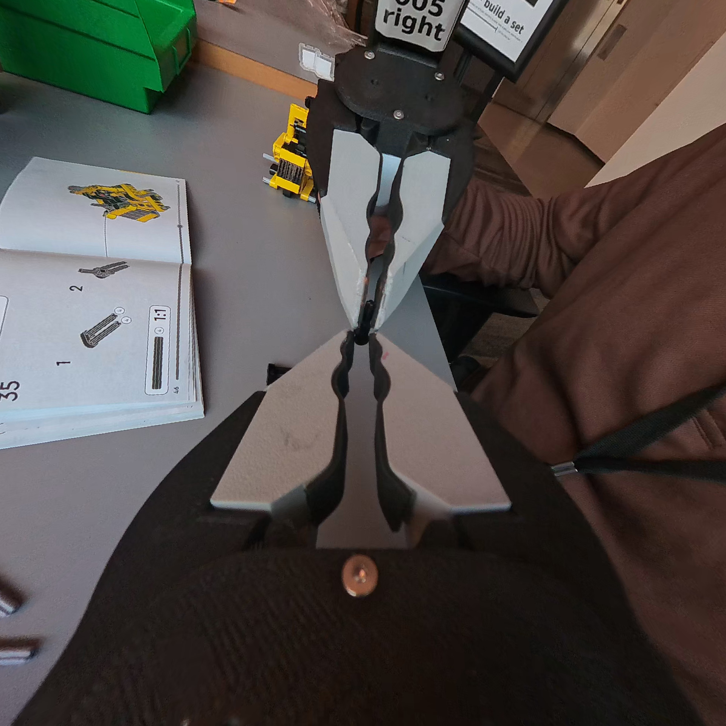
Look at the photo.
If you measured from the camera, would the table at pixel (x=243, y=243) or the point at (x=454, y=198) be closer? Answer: I'd say the point at (x=454, y=198).
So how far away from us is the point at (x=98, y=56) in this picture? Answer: It's 27.7 cm away.
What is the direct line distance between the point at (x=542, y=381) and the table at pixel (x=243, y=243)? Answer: I'd say 28.9 cm.
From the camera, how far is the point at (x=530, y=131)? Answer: The camera is 445.6 cm from the point at (x=530, y=131).
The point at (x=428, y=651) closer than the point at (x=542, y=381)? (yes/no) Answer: yes
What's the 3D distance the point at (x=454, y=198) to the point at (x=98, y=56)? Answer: 36.8 cm or so.
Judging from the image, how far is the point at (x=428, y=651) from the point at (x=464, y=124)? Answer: Somewhere around 22.2 cm.
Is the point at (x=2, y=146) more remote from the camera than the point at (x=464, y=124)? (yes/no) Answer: yes
